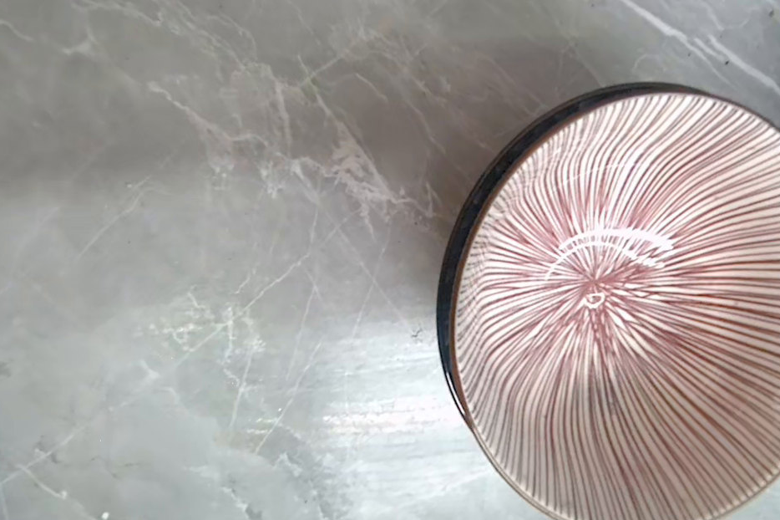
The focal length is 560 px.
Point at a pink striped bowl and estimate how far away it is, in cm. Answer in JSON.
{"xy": [645, 283], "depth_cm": 19.6}
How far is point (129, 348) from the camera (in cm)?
20.1
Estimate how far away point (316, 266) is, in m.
0.206
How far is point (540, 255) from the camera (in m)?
0.189
